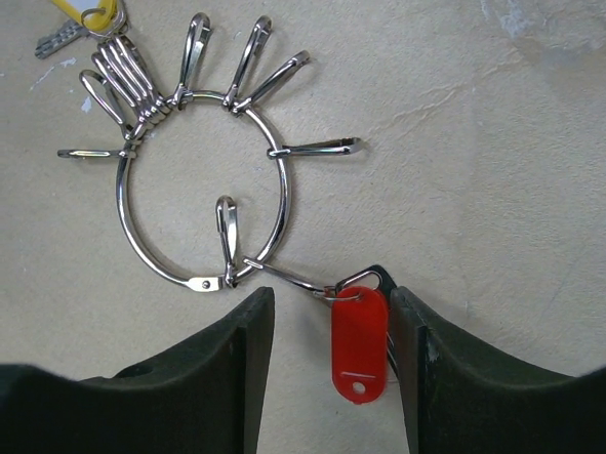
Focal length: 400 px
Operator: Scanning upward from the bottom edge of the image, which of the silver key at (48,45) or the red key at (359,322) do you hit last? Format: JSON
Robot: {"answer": "the silver key"}
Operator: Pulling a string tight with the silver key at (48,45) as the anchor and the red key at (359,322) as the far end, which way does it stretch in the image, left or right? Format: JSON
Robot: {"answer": "right"}
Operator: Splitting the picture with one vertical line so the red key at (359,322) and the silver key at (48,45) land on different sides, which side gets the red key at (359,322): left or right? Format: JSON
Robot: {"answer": "right"}
